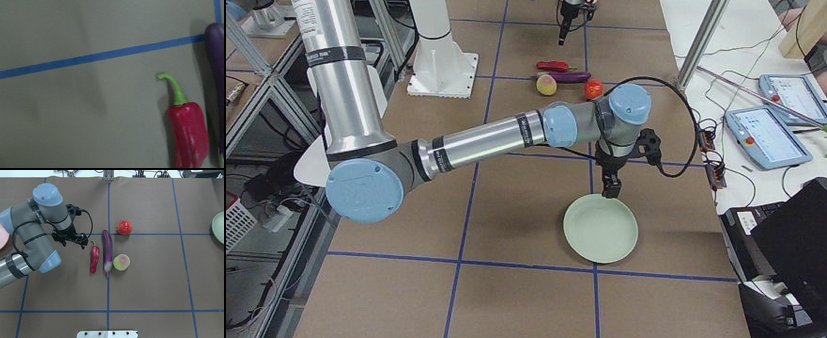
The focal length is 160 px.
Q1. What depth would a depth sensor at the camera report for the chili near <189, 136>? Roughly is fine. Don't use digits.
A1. Twenty-one centimetres.

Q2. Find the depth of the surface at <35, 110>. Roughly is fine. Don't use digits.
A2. Twenty-two centimetres.

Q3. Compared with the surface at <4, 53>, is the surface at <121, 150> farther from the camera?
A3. Yes.

